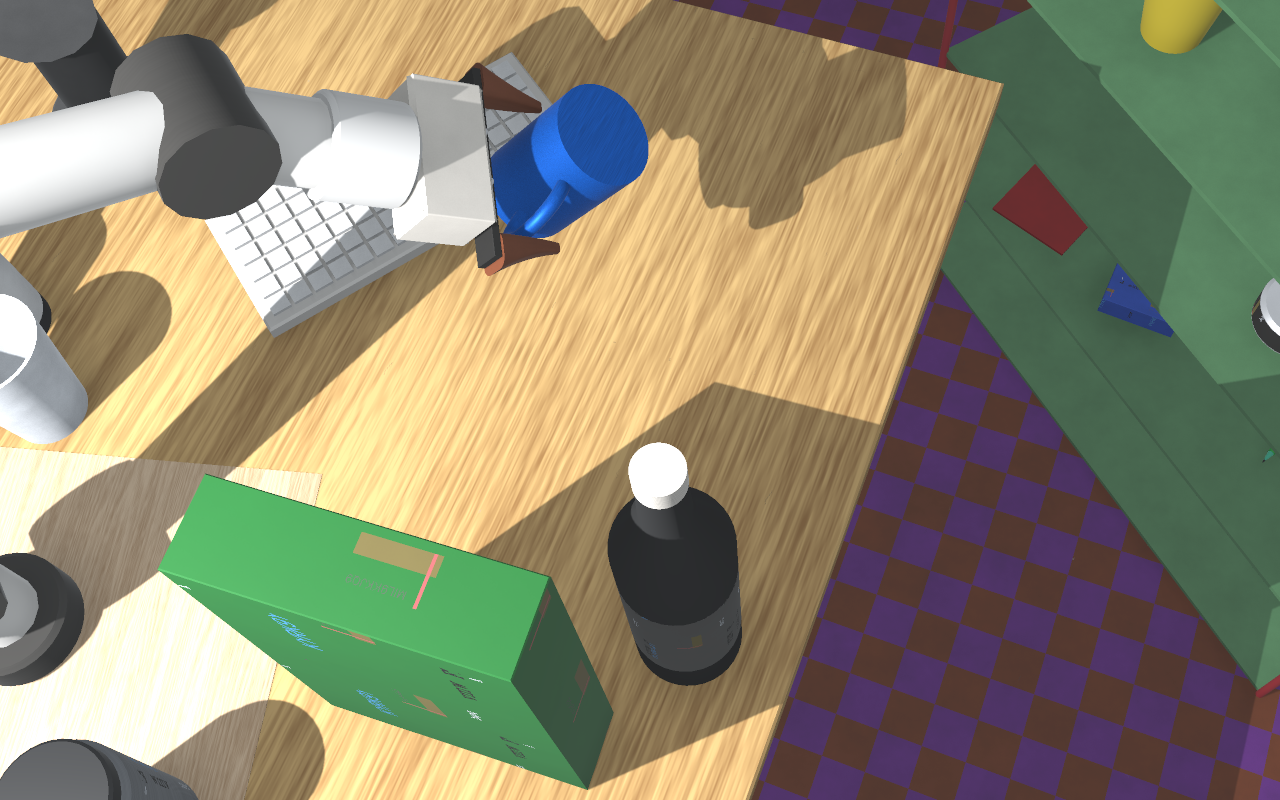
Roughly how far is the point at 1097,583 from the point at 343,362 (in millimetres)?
997

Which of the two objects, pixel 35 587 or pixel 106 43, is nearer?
pixel 35 587

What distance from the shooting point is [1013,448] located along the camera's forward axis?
5.596ft

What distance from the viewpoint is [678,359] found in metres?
1.044

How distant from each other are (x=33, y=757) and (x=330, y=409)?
0.344m

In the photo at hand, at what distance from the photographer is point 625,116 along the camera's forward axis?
887 mm

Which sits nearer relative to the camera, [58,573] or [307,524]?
[307,524]

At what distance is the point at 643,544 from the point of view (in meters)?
0.738

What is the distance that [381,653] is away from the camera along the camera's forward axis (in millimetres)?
682

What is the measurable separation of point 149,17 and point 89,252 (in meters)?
0.255

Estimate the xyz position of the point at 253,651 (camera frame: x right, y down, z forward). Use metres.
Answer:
(-0.280, 0.182, 0.970)

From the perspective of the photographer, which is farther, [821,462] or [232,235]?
[232,235]

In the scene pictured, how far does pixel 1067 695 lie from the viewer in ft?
5.142

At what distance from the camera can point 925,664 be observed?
5.239ft

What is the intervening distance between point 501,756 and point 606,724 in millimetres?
74

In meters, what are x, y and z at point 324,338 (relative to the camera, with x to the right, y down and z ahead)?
(-0.254, -0.050, 1.079)

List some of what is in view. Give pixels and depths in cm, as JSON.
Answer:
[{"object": "box", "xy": [398, 626], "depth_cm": 65.1}, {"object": "mug", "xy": [568, 161], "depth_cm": 85.3}]

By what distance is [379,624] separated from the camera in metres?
0.653
